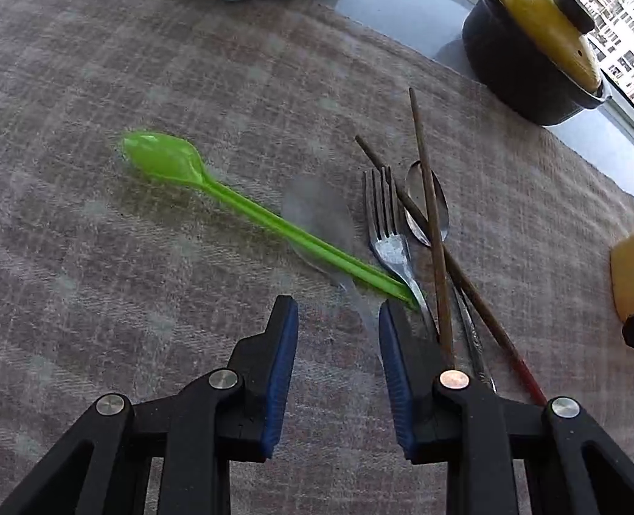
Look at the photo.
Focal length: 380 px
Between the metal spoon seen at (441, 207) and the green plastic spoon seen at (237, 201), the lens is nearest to the green plastic spoon.
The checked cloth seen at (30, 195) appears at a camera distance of 142 mm.
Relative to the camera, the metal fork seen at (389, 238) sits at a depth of 205 mm.
